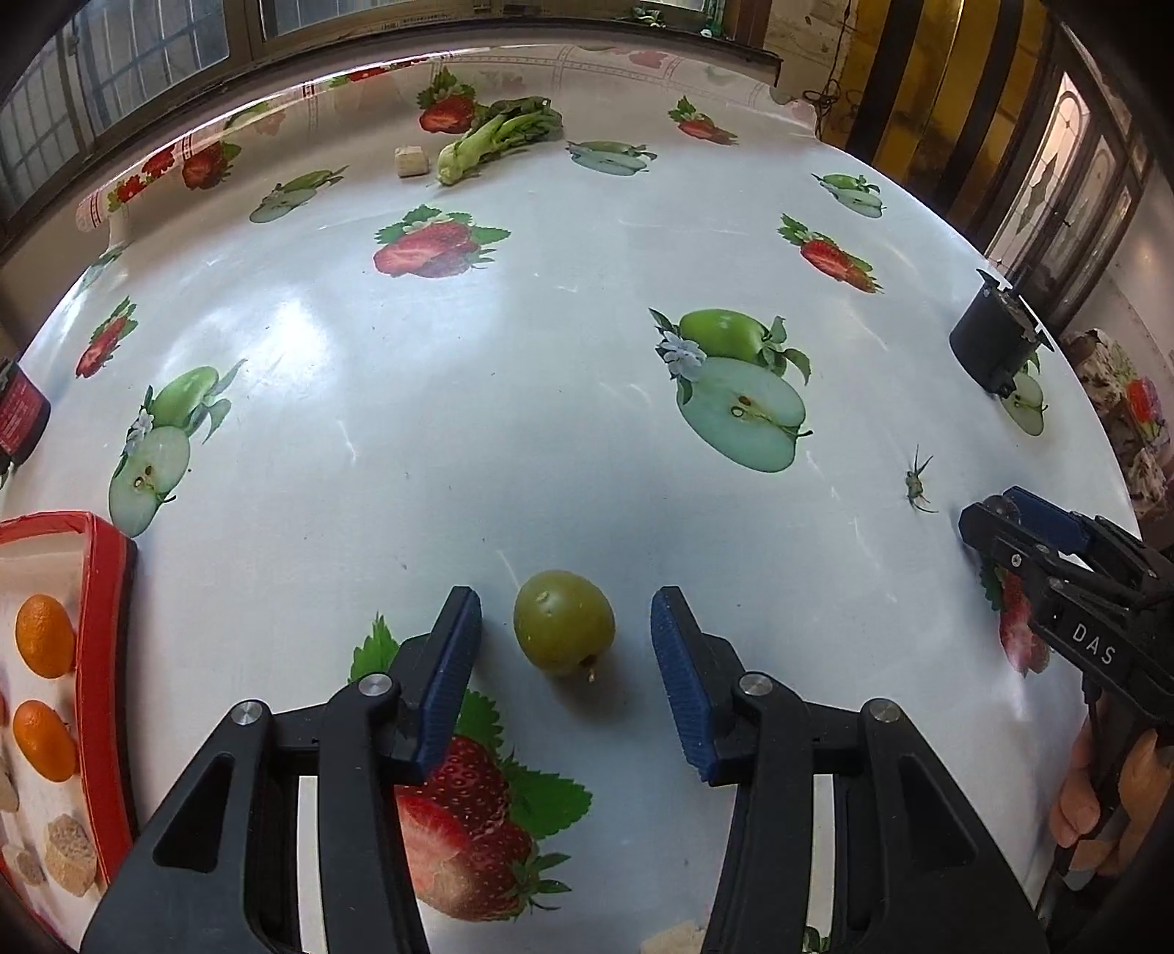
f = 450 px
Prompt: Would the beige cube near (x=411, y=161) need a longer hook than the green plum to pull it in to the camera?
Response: yes

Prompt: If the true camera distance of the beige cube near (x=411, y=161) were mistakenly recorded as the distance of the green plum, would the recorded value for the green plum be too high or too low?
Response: too high

